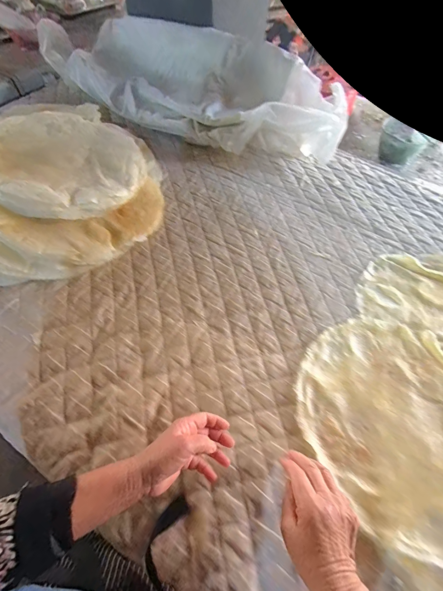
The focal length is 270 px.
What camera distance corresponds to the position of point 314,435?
44.0cm

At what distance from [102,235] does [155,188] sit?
0.19 meters

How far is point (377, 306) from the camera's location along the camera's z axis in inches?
22.69

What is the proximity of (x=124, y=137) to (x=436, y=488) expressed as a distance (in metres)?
0.99

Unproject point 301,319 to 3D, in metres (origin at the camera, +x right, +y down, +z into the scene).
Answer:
(0.166, 0.050, 0.561)

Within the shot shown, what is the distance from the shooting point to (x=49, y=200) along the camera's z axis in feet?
1.91

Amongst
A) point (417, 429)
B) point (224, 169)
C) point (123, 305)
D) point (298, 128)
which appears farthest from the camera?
point (224, 169)

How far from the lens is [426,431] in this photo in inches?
17.14

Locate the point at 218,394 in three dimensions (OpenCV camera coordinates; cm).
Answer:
(-0.5, 17.3, 47.3)

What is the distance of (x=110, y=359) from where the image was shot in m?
0.49

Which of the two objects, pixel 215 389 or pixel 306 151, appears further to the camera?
pixel 306 151

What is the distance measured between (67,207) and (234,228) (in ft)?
1.24

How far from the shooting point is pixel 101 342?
1.691ft

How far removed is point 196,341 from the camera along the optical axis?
0.52 meters

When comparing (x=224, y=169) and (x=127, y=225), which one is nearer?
(x=127, y=225)

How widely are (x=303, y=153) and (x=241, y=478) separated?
2.719 feet

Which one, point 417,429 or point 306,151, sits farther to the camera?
point 306,151

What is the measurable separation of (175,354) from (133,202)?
15.46 inches

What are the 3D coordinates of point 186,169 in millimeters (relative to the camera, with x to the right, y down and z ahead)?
(-102, -371, 799)

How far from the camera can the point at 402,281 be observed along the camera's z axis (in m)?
0.60

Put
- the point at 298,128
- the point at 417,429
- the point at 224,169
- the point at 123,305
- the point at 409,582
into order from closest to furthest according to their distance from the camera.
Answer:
the point at 409,582 → the point at 417,429 → the point at 123,305 → the point at 298,128 → the point at 224,169

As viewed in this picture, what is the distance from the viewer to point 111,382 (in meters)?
0.47

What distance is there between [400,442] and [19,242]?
779 millimetres
